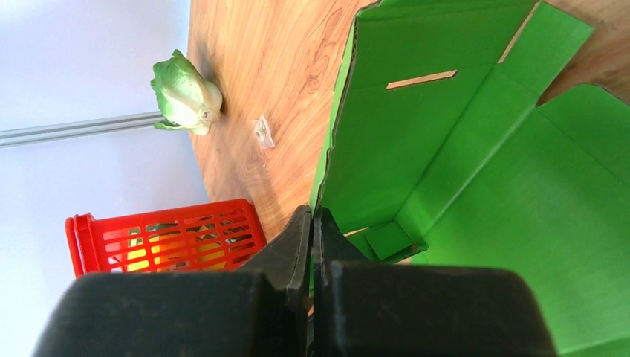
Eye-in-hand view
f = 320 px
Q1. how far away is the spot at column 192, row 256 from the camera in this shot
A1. 44.7 cm

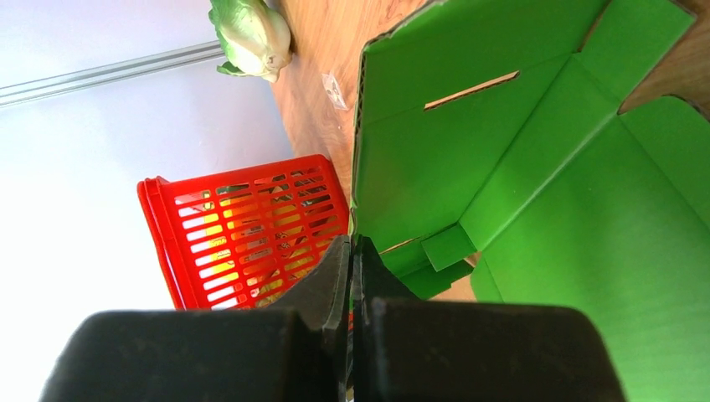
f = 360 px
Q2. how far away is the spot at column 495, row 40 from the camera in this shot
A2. 10.0 cm

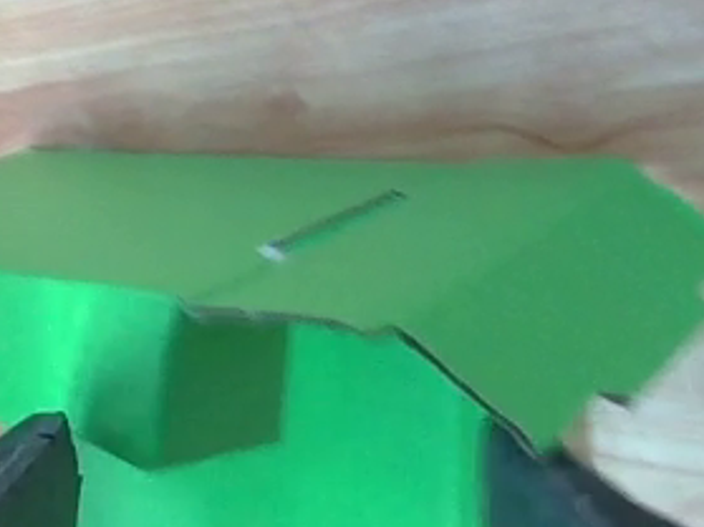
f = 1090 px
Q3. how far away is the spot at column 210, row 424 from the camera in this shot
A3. 15.6 cm

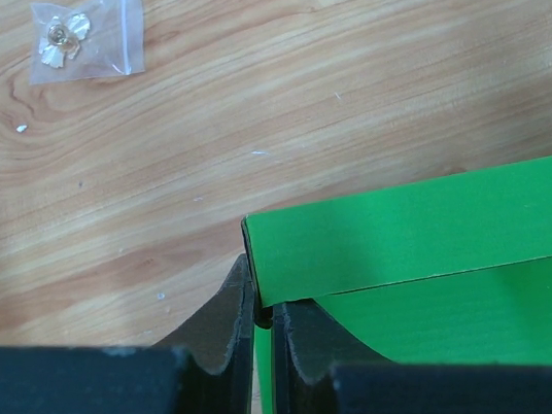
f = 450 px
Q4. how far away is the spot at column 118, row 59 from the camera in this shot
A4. 20.2 cm

